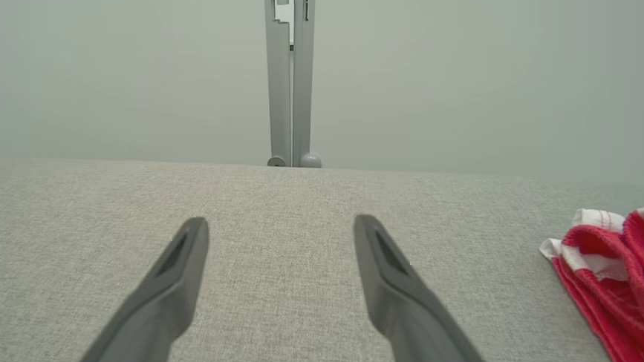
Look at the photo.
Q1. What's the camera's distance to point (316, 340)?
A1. The depth is 18.5 centimeters.

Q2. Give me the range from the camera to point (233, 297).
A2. Maybe 20.4 centimeters.

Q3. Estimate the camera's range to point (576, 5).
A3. Roughly 52.2 centimeters.

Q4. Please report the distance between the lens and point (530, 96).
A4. Around 57.6 centimeters.

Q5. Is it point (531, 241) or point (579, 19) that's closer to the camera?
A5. It looks like point (531, 241) is nearer.

